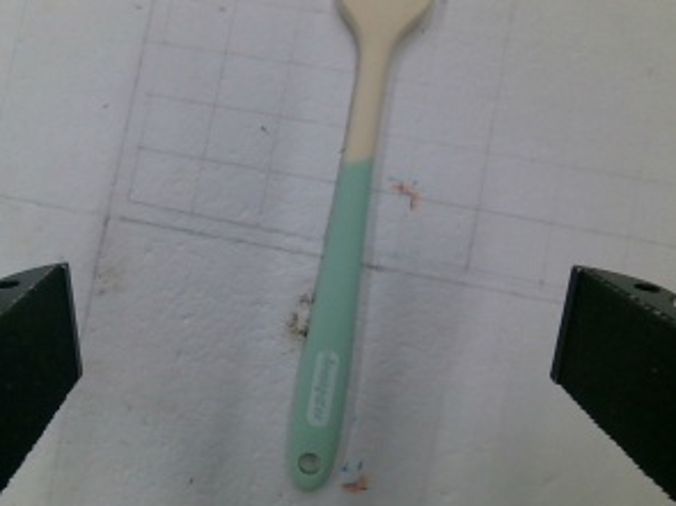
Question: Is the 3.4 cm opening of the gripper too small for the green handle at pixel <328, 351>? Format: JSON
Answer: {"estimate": false}

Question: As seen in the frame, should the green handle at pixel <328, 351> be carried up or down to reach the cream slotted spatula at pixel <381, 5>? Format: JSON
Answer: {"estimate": "up"}

